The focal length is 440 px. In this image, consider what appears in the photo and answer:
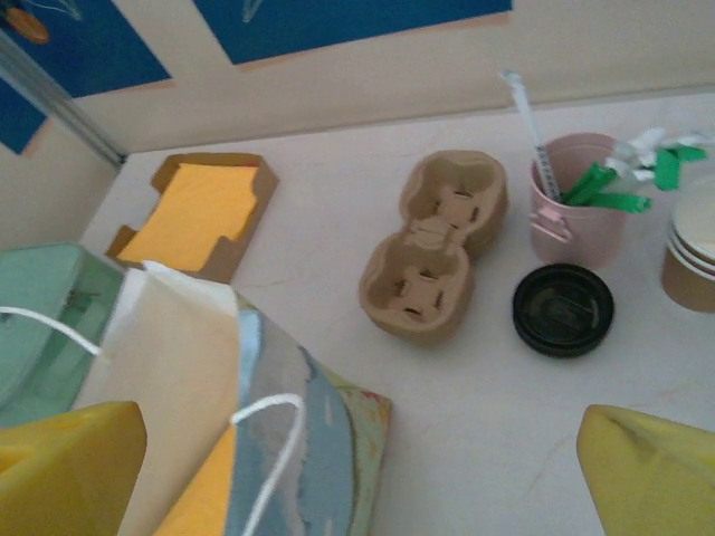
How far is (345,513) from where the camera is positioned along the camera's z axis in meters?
0.306

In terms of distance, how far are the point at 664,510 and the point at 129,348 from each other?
11.80 inches

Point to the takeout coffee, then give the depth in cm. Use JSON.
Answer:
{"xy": [694, 277], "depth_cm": 35.7}

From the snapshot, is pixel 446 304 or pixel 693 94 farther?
pixel 693 94

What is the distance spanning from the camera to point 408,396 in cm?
46.6

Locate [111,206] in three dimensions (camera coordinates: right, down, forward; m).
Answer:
(-0.468, -0.119, 0.837)

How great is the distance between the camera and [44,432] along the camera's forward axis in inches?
2.96

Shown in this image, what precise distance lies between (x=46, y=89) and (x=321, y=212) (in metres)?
0.599

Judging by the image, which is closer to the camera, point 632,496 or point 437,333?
point 632,496

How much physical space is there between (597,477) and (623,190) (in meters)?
0.284

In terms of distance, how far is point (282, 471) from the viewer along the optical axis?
0.779ft

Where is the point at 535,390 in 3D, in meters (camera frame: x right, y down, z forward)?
(0.177, 0.120, 0.428)

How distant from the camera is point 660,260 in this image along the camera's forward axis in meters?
0.448

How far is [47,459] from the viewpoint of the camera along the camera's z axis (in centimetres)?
6.7

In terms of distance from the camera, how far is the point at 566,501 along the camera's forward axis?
0.374 m

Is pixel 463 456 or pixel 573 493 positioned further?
pixel 463 456

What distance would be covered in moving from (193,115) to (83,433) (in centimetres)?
83.3

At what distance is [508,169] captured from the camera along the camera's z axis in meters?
0.571
